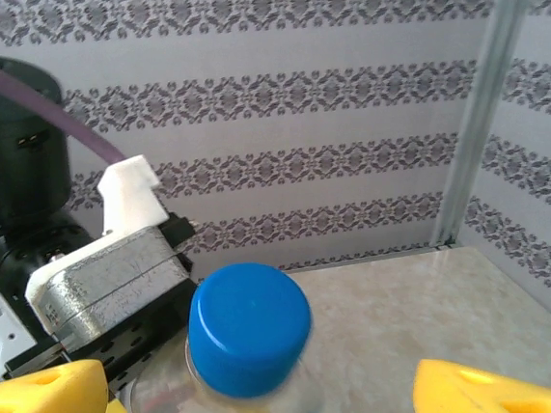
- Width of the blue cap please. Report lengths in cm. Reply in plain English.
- 2.8 cm
